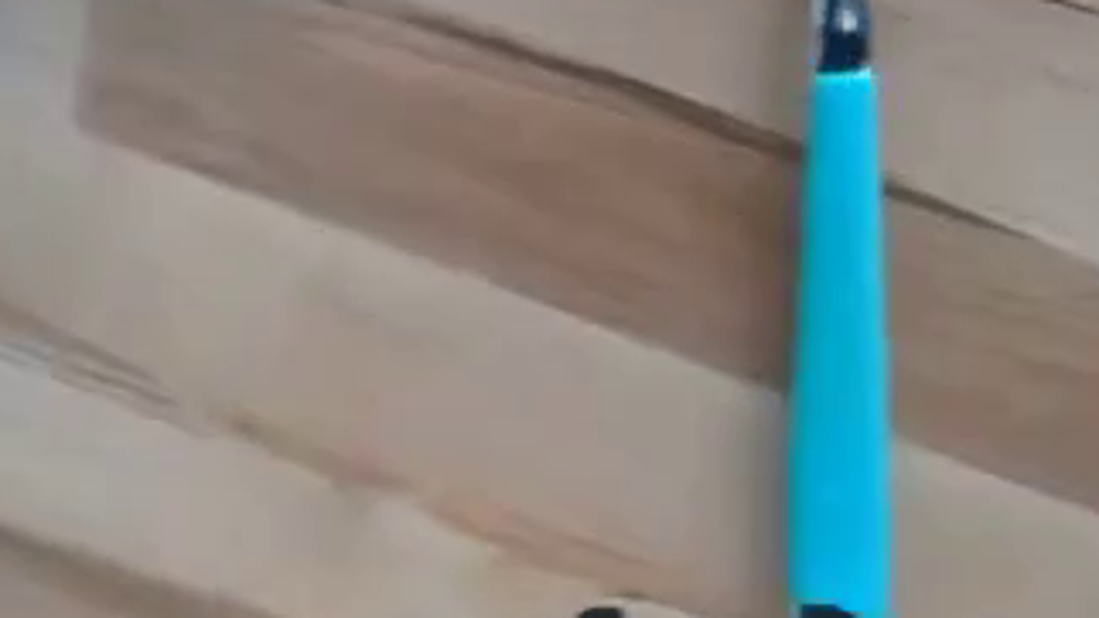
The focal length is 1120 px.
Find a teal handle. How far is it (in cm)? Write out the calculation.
Position in the image: (844, 370)
Opposite edges: (796, 349), (885, 349)
Size in pixels = 885 - 796 = 89 px
Real size: about 1.6 cm
Distance from the camera = focal length * real size / size in pixels = 1120 * 1.6 / 89 = 20.1 cm
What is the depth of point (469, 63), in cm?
19.8
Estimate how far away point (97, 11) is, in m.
0.20
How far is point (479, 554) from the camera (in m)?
0.24
